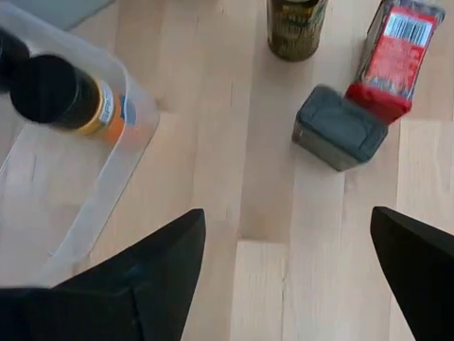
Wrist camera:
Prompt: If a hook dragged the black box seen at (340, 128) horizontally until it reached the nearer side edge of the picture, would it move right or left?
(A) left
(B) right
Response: B

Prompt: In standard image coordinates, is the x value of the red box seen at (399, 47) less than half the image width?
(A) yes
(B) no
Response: B

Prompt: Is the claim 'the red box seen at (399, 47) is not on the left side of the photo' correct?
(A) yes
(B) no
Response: A

